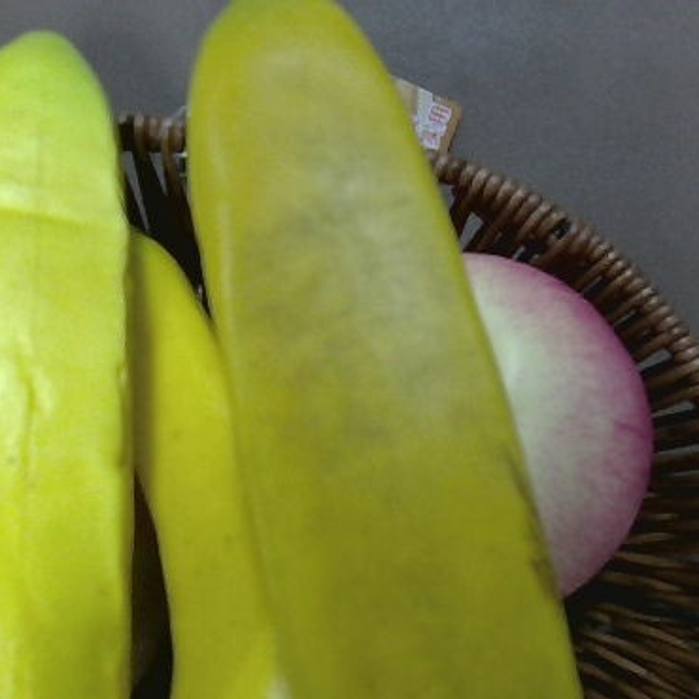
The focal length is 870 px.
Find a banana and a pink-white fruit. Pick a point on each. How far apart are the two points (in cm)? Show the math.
Banana: at (416, 614), depth ≈ 12.6 cm
Pink-white fruit: at (573, 382), depth ≈ 17.2 cm
Offset across the image ≈ 4.9 cm
Depth offset = 17.2 - 12.6 = 4.6 cm
Distance = √(offset across the image² + depth offset²) = √(4.9² + 4.6²) = 6.7 cm
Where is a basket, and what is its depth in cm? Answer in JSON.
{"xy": [673, 628], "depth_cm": 22.8}
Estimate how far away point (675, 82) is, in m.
0.247
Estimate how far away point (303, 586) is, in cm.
13.1
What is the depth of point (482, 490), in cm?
12.9
